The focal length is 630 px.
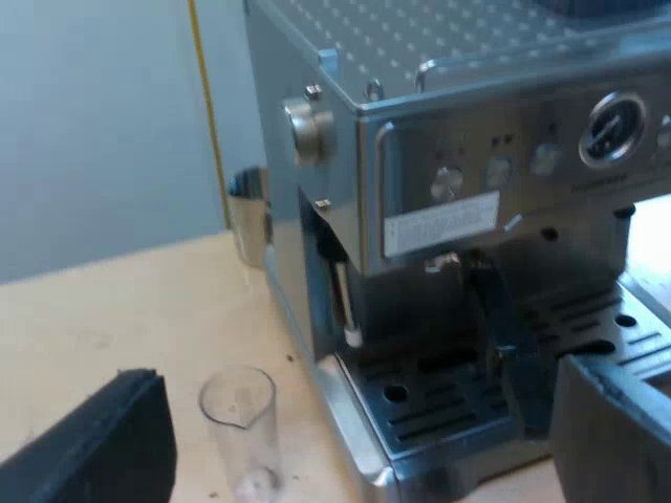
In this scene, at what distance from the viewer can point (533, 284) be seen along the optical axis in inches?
22.44

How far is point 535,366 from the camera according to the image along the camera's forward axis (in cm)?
33.5

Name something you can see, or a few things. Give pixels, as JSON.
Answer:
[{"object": "measuring glass", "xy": [240, 419]}]

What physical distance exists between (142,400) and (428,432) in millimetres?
392

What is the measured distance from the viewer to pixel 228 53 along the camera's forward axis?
3.748 ft

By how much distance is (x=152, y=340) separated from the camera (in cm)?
63.1

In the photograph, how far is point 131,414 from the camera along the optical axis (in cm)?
9.9

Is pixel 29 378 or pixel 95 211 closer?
pixel 29 378

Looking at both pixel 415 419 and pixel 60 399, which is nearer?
pixel 415 419

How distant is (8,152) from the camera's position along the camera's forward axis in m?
1.049

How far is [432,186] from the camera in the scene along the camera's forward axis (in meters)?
0.326

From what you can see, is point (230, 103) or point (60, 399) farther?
point (230, 103)

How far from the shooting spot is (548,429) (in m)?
0.306

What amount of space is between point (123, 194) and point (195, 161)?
146mm

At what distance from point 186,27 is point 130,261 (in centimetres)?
53.2

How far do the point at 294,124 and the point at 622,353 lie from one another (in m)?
0.343

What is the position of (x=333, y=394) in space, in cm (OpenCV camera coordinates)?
(-0.8, 10.1, 50.6)

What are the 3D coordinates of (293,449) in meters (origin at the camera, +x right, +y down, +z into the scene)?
(-0.042, 0.150, 0.527)
